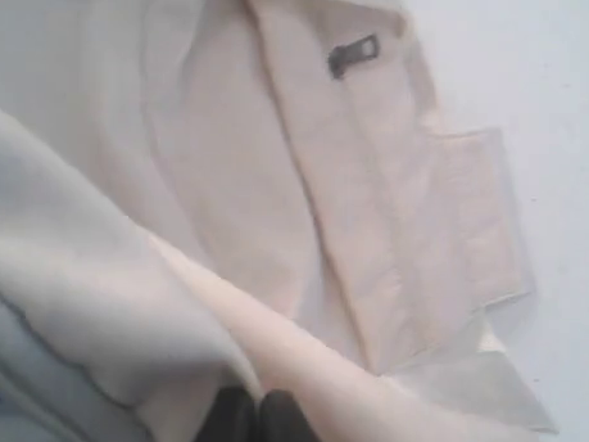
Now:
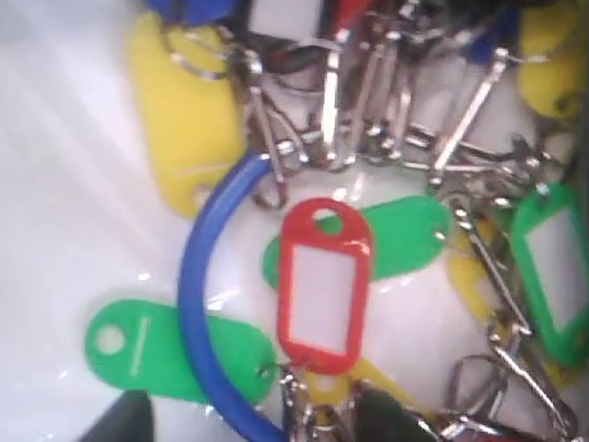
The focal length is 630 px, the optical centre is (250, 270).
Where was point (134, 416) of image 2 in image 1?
on the gripper
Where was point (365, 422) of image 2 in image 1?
on the gripper
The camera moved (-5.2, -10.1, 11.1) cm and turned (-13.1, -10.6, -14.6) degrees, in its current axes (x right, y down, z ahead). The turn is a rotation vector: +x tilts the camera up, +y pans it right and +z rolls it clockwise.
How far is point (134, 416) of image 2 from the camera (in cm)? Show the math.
Same point in image 1: it moves with the camera, so can't triangulate
Depth ≈ 10.5 cm
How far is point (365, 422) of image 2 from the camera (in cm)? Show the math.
Same point in image 1: it moves with the camera, so can't triangulate
Depth ≈ 11.1 cm
